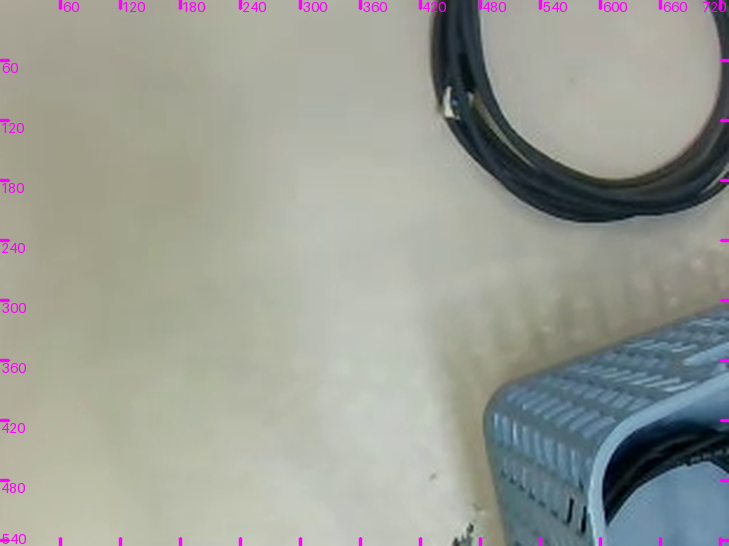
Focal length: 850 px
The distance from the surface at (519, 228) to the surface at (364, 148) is 7.7 centimeters.
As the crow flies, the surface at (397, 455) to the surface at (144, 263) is 13.7 centimeters.
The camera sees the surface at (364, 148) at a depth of 35.8 centimeters.
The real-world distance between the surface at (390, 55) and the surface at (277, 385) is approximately 15.0 centimeters.
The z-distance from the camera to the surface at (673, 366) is 30.4 centimeters.
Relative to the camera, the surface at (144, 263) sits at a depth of 34.0 centimeters.
